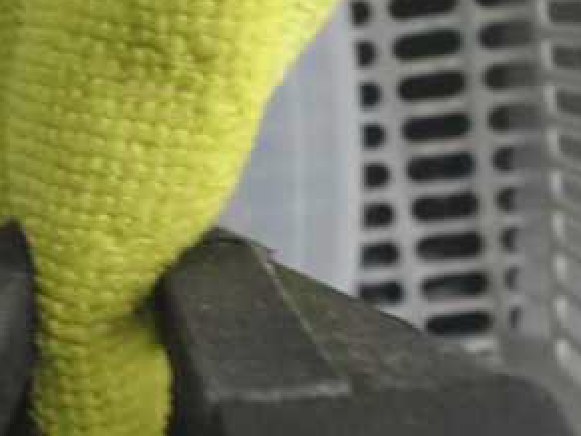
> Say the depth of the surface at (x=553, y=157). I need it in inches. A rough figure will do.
It's about 17 inches away.
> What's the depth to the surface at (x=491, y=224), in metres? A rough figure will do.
0.45 metres.
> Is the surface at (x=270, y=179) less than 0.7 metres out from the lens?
Yes.
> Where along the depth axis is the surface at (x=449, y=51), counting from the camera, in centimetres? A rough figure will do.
I'd estimate 46 centimetres.
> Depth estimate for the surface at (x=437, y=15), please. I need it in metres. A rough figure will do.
0.45 metres.
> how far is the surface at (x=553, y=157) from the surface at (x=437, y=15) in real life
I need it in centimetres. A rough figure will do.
The distance is about 6 centimetres.
